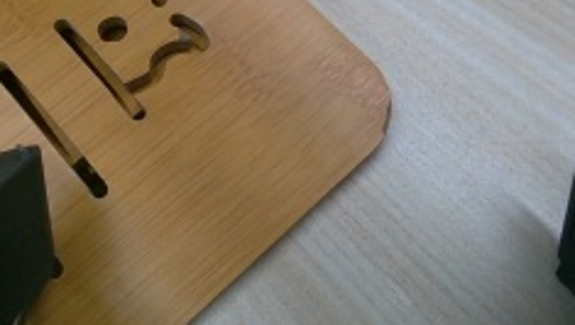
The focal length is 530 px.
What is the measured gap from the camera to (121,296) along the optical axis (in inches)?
3.82

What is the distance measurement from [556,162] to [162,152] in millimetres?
79

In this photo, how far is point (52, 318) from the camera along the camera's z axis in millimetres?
95

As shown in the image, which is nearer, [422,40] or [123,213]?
[123,213]

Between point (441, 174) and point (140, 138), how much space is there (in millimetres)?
61

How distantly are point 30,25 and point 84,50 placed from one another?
0.013m

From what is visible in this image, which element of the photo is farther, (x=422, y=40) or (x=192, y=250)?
(x=422, y=40)

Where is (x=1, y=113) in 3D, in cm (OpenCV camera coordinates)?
(-5.8, -1.0, 10.3)

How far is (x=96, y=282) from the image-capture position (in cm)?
9.7

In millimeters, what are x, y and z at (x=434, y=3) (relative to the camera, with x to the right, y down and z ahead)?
(35, -38, 127)

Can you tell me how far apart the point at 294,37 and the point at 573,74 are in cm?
6.2

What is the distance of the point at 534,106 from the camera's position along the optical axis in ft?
0.379

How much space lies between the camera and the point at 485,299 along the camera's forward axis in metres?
0.100

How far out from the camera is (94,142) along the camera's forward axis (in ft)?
0.338

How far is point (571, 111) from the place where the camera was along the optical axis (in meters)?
0.115

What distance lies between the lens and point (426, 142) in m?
0.113

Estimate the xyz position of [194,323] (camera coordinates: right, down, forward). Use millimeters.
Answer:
(-17, 30, 100)

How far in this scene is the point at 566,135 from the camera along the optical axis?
11.3cm

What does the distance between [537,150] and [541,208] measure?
0.041ft

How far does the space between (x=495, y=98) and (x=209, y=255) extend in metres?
0.069
